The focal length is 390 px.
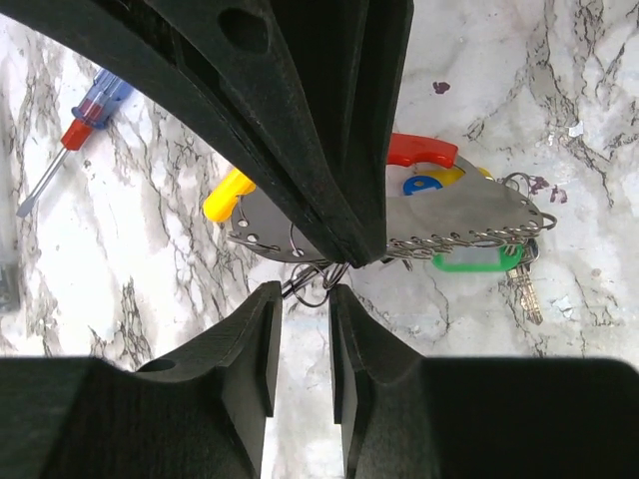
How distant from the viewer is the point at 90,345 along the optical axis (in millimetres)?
311

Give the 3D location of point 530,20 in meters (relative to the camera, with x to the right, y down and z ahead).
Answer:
(0.116, -0.125, 0.216)

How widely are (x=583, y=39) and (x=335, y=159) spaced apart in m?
0.193

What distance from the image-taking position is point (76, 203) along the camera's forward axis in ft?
1.046

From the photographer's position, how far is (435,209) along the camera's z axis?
0.164 meters

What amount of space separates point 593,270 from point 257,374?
0.192 metres

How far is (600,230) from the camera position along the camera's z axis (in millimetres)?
203

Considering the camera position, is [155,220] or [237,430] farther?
[155,220]

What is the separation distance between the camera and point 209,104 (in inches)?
3.34

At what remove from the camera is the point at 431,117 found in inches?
9.12

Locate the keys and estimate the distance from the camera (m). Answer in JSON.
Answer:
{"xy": [477, 261], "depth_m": 0.221}

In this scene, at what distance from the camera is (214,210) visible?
0.259m

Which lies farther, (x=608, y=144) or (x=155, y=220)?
(x=155, y=220)

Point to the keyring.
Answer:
[454, 212]

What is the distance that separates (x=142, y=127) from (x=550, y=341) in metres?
0.312

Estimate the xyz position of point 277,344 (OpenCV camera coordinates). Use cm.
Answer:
(-1.6, 3.6, 13.9)

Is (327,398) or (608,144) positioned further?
(327,398)

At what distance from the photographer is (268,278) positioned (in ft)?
0.861

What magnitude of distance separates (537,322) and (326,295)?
0.120 meters
